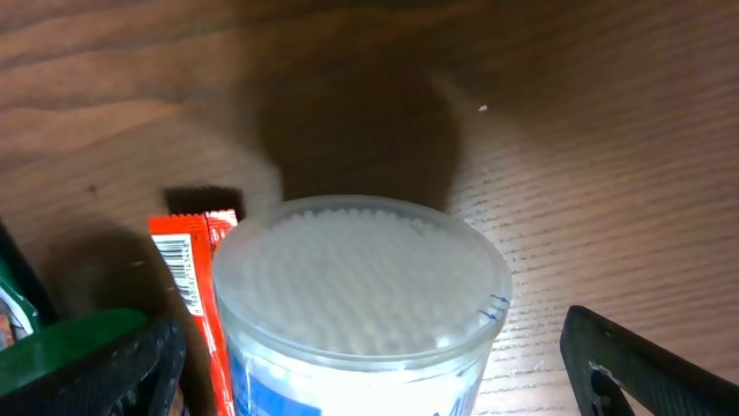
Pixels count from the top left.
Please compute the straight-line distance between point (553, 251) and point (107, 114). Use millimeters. 176 millimetres
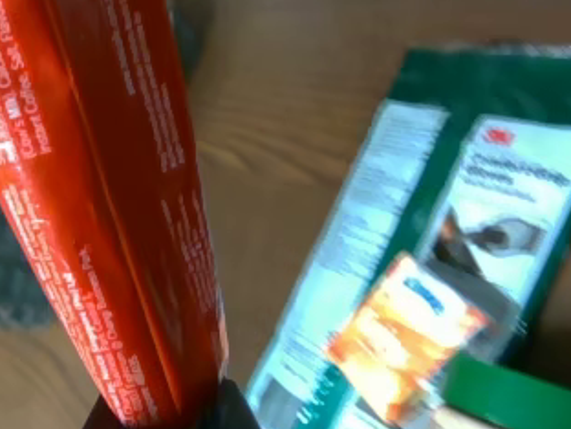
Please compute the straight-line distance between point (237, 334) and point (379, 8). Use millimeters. 260 millimetres
